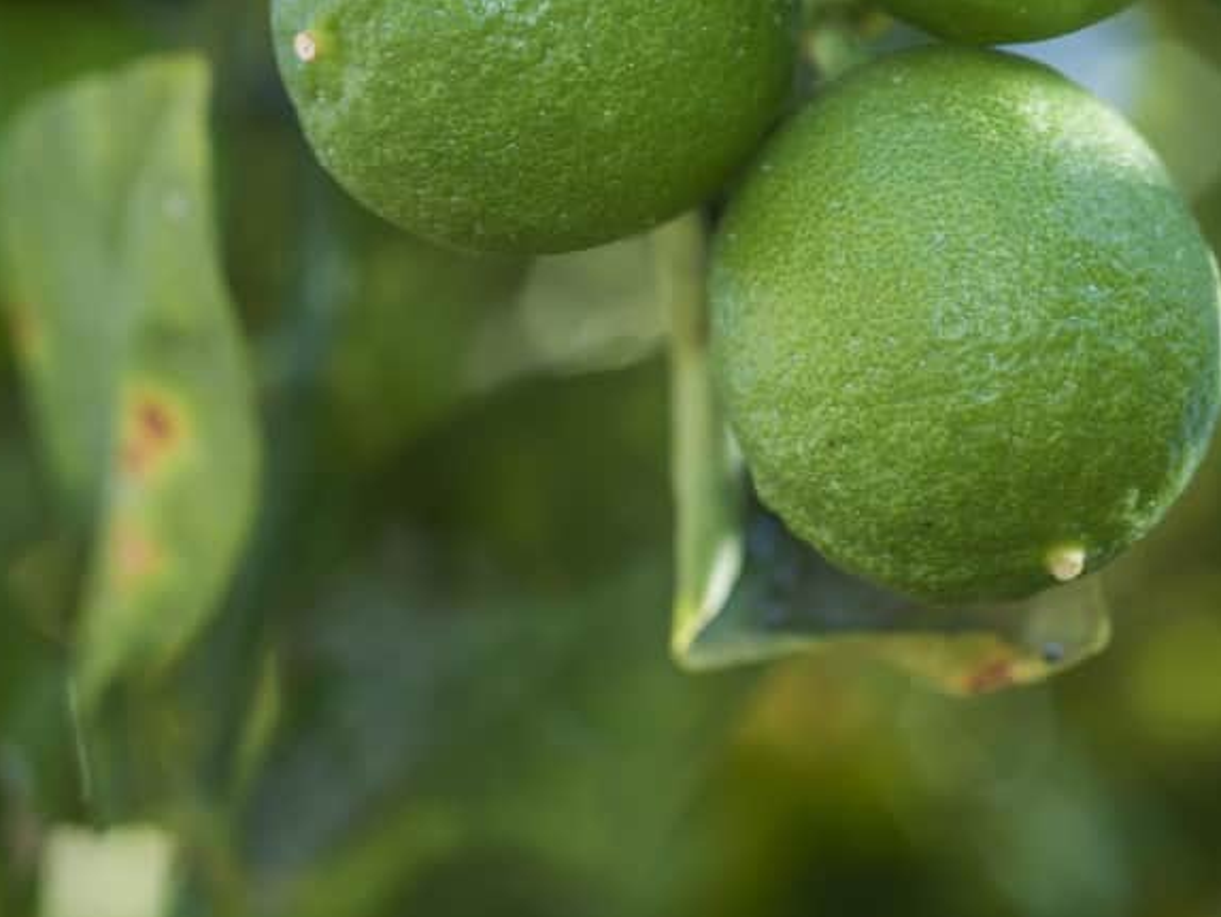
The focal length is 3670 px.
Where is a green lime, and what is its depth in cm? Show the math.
Location: (964, 328)
Endpoints: (888, 58), (1034, 588)
Apparent size = √((1034 − 888)² + (588 − 58)²) = 550 px
True size ≈ 4.5 cm
Depth = focal length × true size ÷ apparent size = 3670 × 4.5 ÷ 550 = 30.0 cm
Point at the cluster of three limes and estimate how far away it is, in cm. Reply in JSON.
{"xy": [907, 186], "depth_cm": 30.3}
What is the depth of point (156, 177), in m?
0.38
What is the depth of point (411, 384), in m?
0.48
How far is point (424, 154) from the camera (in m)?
0.30
